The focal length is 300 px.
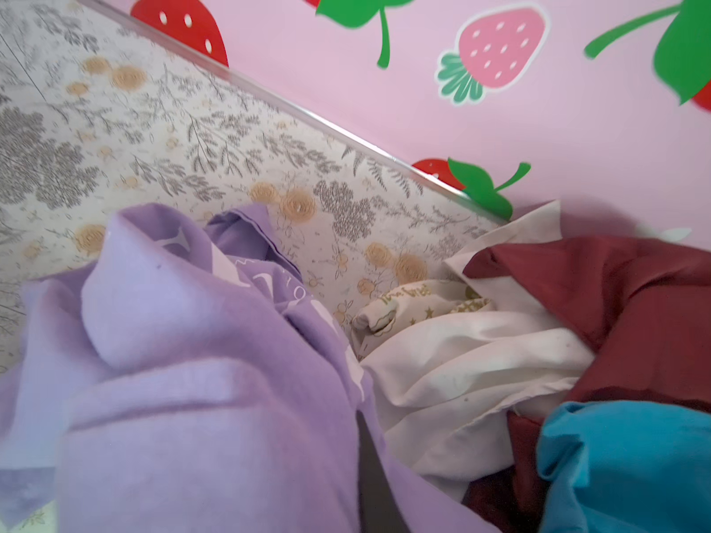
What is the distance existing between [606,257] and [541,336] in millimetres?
96

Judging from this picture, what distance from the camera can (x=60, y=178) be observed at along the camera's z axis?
287mm

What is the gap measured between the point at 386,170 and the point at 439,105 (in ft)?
0.300

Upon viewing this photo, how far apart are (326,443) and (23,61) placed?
1.741 ft

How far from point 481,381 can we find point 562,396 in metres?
0.048

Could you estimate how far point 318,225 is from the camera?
34.2 cm

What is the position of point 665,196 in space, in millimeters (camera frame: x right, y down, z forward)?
(318, -68, 331)

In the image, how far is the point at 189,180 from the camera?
1.056 ft

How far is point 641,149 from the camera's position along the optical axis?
0.997ft

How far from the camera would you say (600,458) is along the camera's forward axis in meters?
0.170

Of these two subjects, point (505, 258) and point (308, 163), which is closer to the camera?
point (505, 258)

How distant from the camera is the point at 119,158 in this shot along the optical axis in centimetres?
31.0

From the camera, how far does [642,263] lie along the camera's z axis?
0.248m

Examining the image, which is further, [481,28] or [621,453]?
[481,28]

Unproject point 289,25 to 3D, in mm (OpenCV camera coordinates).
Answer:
(-77, -258, 332)

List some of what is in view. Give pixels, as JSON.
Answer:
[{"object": "cloth", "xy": [189, 392]}]

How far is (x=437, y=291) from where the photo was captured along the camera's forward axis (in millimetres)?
315

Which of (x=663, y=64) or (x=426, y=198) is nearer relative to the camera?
(x=663, y=64)
